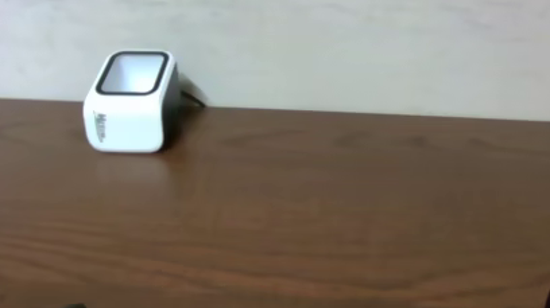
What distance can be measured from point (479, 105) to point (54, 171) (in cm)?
51.2

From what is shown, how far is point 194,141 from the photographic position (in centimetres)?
52.7

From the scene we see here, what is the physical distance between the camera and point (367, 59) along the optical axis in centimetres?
55.5

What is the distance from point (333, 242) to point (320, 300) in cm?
6.4

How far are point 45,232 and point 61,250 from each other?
0.034m

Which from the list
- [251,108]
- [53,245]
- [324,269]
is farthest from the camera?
[251,108]

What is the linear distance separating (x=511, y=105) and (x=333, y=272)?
37.9 centimetres

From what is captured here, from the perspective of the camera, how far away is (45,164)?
1.596ft

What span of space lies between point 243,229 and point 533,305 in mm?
232

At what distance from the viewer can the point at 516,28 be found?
50.9 centimetres

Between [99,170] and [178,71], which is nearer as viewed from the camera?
[99,170]

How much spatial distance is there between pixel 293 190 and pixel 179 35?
276mm

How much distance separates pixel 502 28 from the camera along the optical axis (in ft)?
1.677

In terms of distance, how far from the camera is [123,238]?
0.374 m

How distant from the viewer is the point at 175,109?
55.4cm

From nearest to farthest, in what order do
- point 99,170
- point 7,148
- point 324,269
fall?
point 324,269 → point 99,170 → point 7,148

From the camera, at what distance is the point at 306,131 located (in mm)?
546

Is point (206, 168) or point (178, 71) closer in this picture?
point (206, 168)

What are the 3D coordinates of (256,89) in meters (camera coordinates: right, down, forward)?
(-0.023, -0.086, 0.597)

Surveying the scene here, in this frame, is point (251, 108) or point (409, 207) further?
point (251, 108)

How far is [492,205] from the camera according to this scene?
1.301ft

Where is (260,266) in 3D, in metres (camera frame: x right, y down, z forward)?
(-0.010, 0.088, 0.337)

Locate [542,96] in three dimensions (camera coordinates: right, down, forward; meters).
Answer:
(0.345, -0.075, 0.540)
